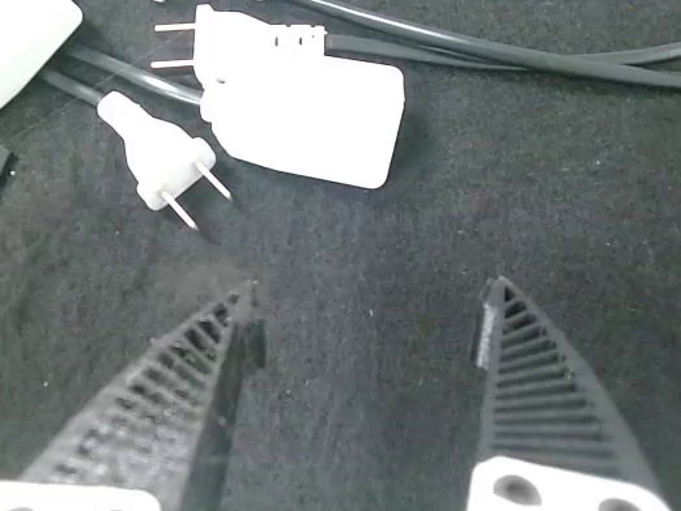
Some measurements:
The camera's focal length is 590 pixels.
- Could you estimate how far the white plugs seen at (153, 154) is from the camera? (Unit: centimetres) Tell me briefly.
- The white plugs seen at (153, 154) is at a depth of 16.9 centimetres.
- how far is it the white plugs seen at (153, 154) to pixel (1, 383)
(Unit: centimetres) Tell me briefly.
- Going straight from the white plugs seen at (153, 154) to pixel (1, 383) covers 7.8 centimetres.
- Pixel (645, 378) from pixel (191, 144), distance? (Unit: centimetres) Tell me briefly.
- Taking depth into account, pixel (645, 378) and pixel (191, 144) are 13.7 centimetres apart.
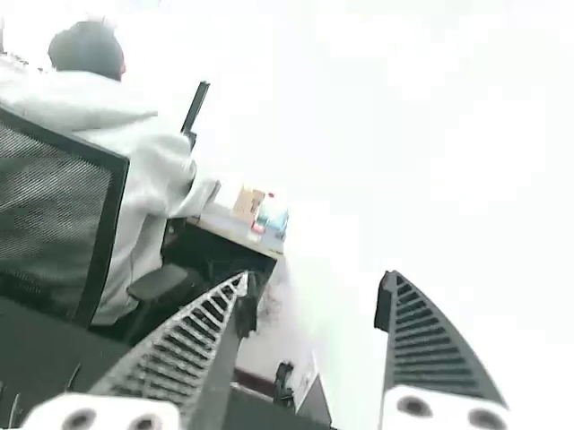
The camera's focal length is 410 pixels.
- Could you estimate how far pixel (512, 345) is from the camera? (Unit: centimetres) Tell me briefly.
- Pixel (512, 345) is at a depth of 65.8 centimetres.
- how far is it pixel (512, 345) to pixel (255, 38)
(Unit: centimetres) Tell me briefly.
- Going straight from pixel (512, 345) to pixel (255, 38) covers 205.2 centimetres.
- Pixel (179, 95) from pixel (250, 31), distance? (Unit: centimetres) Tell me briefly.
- Taking depth into account, pixel (179, 95) and pixel (250, 31) are 53.9 centimetres apart.
